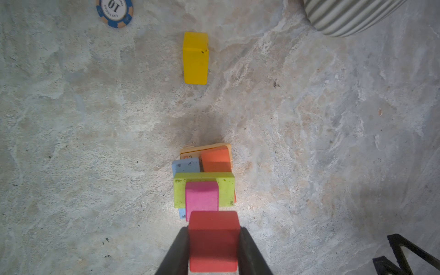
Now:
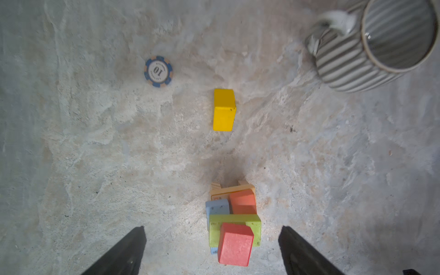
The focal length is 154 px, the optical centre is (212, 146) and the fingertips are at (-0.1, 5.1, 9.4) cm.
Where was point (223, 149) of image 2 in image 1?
[197, 106]
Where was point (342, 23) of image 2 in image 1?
out of view
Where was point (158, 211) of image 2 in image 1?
[125, 178]
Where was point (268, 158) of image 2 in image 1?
[249, 117]
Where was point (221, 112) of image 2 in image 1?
[190, 55]
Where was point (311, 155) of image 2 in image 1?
[296, 114]
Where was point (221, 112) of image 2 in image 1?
[191, 56]
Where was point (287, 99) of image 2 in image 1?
[271, 47]
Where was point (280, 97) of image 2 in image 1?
[263, 44]
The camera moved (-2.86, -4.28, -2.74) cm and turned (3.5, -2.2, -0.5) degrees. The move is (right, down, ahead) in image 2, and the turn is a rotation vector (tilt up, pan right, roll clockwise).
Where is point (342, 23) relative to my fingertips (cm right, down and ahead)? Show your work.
Same point in image 1: out of view, so can't triangulate
Depth by eye ≈ 16.2 cm
Right of the camera ≈ 13.7 cm
Down from the camera ≈ -12.1 cm
From the fingertips = (right, down, depth) − fingertips = (13.7, -12.1, 16.2) − (-0.1, 5.1, 9.4) = (13.8, -17.2, 6.8) cm
Between the fingers? no
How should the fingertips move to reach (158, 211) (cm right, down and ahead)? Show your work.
Same point in image 1: (125, 178)
Lens distortion: small
With the camera's turn undone = (125, 178) rotated by (-3.5, 2.2, 0.5) degrees = (131, 186)
Disparity in x = 131 − 158 = -27 px
Pixels from centre = 131 − 212 = -81 px
Depth = (focal length × move right − pixels from centre × move ahead) ÷ disparity = (154 × (-2.86) − (-81) × (-2.74)) ÷ (-27) = (-440.44 − 221.94) ÷ (-27) = -662.38 ÷ (-27) = 24.5 cm
Right of the camera ≈ -8.6 cm
Down from the camera ≈ 9.6 cm
From the fingertips = (right, down, depth) − fingertips = (-8.6, 9.6, 24.5) − (-0.1, 5.1, 9.4) = (-8.5, 4.5, 15.1) cm
Between the fingers? no
